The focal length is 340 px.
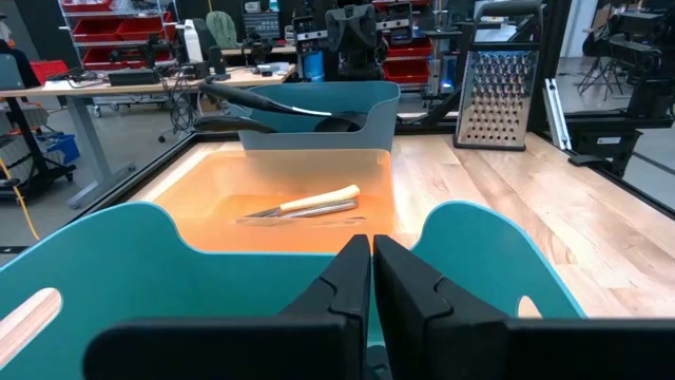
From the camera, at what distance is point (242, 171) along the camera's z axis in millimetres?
503

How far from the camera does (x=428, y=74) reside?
3774 mm

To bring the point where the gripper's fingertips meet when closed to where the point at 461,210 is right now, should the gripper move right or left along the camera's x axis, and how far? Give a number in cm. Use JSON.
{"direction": "right", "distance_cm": 6.8}

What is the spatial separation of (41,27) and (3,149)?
7.959 feet

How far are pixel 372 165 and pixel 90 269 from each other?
349mm

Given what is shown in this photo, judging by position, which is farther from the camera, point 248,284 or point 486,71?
point 486,71

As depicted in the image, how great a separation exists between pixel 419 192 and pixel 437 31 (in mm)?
3365

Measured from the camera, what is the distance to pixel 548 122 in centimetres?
67.4

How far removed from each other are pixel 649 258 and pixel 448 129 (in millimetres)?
442

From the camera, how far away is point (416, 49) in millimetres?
3710

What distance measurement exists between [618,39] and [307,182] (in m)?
0.757

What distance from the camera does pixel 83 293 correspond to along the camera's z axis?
21.2 cm

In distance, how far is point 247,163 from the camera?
0.497m

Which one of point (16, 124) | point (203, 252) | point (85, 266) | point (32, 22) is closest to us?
point (85, 266)

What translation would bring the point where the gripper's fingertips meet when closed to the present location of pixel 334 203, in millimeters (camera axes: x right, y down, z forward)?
(-18, -5, 354)

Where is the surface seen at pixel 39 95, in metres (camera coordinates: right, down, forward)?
(-1.732, -0.561, 1.945)

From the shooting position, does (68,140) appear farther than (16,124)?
Yes

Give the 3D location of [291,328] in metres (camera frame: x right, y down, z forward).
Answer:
(-0.005, 0.014, 0.036)

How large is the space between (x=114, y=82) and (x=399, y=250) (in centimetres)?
242.3

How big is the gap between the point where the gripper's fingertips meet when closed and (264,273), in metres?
0.161

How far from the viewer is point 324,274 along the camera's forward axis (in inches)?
3.02

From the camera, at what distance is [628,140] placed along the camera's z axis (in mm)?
706

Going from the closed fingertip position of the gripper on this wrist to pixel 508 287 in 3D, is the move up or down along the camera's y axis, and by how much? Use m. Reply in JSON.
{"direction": "down", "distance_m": 0.033}

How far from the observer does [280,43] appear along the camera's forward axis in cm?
366.3

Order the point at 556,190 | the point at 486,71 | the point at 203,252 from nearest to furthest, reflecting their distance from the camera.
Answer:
the point at 203,252 → the point at 556,190 → the point at 486,71

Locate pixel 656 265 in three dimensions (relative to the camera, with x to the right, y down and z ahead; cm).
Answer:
(31.5, 7.2, 33.7)

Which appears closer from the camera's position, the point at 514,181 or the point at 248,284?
the point at 248,284
